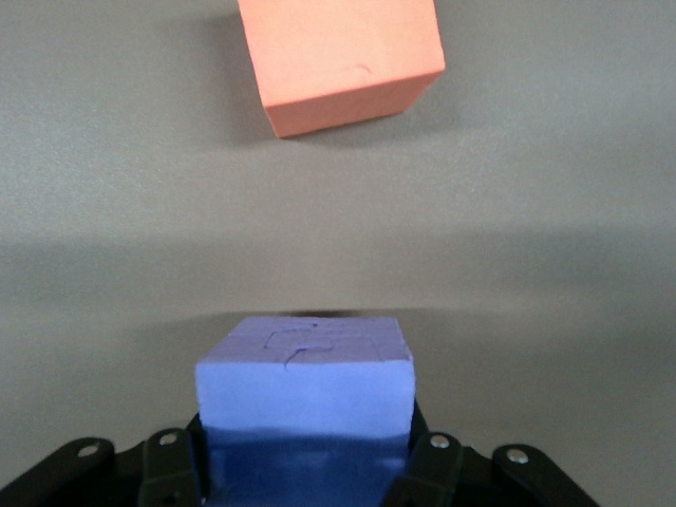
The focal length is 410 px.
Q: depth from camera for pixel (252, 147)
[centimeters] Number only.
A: 18.9
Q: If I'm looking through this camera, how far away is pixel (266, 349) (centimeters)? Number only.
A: 12.6
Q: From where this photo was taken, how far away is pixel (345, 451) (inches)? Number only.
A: 4.6
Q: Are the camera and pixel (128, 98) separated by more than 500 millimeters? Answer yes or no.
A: no
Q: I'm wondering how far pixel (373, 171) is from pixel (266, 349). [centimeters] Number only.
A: 10.3
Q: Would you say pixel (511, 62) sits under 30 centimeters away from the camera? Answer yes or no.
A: yes
